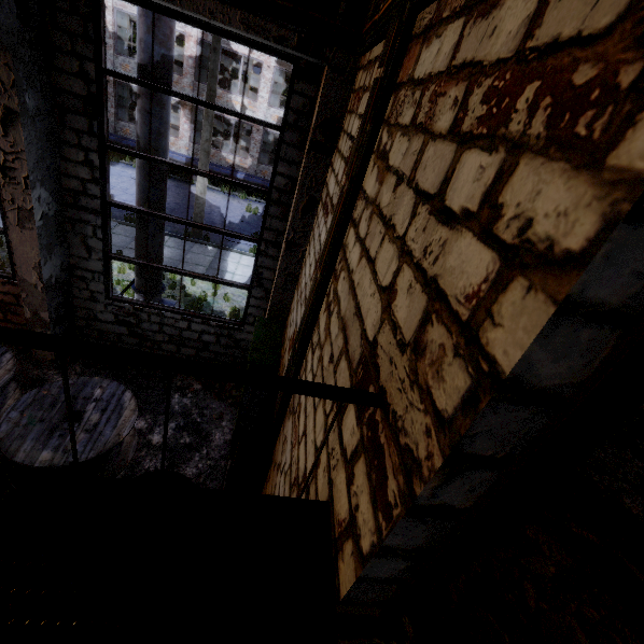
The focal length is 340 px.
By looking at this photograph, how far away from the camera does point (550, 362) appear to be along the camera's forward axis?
0.78m

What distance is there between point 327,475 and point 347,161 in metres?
3.22

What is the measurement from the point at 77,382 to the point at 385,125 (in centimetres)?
567

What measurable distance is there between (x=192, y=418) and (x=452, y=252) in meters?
7.08

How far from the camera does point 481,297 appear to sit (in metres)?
0.95

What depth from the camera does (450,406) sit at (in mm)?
991

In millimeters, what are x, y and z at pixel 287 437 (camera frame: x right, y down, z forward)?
(-373, 1249, 3744)

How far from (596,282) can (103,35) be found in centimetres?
710

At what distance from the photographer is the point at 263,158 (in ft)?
97.9

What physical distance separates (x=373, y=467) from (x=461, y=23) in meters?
1.97

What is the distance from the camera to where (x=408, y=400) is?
125 centimetres

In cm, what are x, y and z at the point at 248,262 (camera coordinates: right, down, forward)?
(-316, -258, 1492)

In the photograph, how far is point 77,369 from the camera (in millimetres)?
7261

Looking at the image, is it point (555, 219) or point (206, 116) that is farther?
point (206, 116)

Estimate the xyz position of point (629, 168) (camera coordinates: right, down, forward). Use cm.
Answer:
(56, -28, 61)

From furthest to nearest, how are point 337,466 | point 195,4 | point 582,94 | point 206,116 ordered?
point 206,116 → point 195,4 → point 337,466 → point 582,94

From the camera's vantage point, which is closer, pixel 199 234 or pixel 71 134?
pixel 71 134

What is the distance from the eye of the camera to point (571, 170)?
0.74 meters

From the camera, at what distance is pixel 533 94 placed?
3.01 ft

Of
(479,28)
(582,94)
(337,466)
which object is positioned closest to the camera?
(582,94)

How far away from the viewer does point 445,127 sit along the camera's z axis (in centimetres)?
144

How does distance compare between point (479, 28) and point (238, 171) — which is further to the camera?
point (238, 171)

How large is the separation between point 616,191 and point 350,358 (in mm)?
1560
